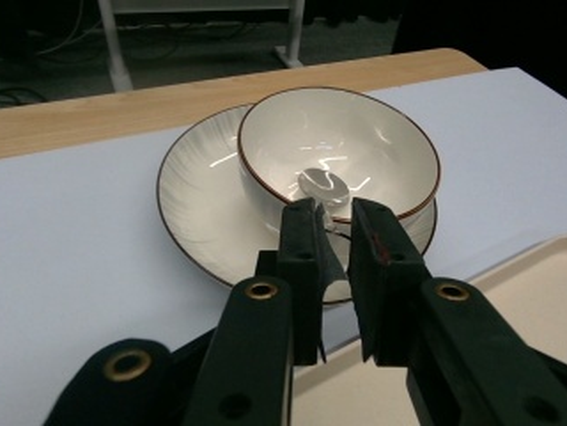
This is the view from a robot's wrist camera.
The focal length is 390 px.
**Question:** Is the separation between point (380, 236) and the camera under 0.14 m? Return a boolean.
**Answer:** true

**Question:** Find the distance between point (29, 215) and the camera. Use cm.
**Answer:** 25.1

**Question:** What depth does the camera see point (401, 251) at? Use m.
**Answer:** 0.078

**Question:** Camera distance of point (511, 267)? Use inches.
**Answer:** 9.7

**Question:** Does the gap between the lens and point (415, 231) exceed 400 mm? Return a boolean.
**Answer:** false

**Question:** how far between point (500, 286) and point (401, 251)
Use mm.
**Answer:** 209

